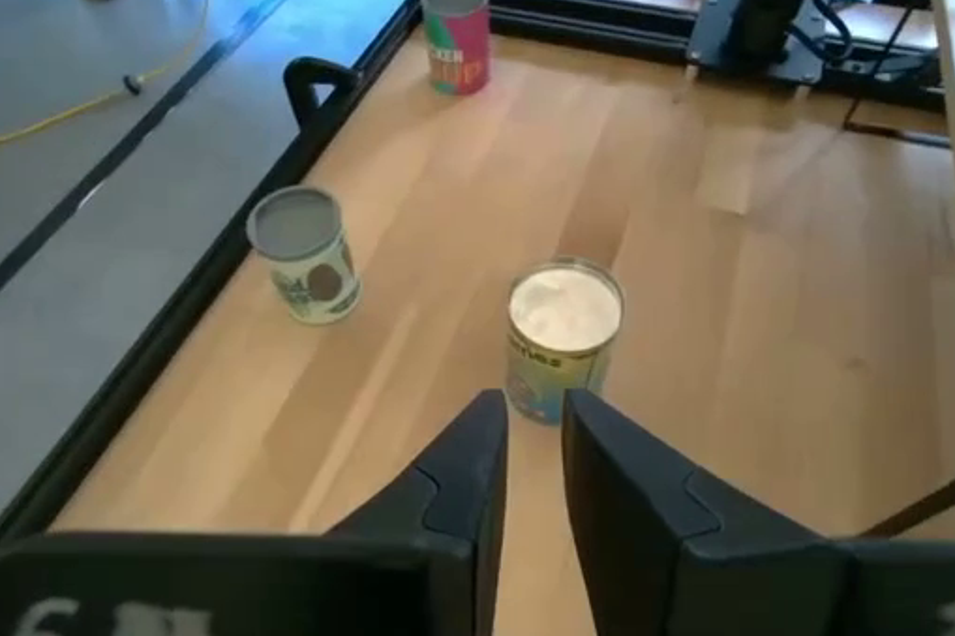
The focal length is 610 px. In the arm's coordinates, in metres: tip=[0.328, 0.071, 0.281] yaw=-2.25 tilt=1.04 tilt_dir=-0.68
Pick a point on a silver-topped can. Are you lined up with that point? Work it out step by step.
Silver-topped can: at (295, 227)
Where the gripper would land if it went straight down: below the picture
Gap right in the picture ≈ -0.135 m
Gap up in the picture ≈ 0.258 m
Picture right, in the arm's axes = (cos(yaw), sin(yaw)) = (cos(-2.25), sin(-2.25)) = (-0.628, -0.778)
Picture up, in the arm's axes = (-sin(yaw), cos(yaw)) = (0.778, -0.628)
Move = gap right * picture right + gap up * picture up = -0.135 * (-0.628, -0.778) + 0.258 * (0.778, -0.628) = (0.286, -0.057) m
New position = tip + move = (0.328, 0.071) + (0.286, -0.057) = (0.614, 0.014) m
Length of the move = sqrt(0.286^2 + (-0.057)^2) = 0.292 m
Lined up (within 0.02 m)? 0.292 >= 0.02, so no
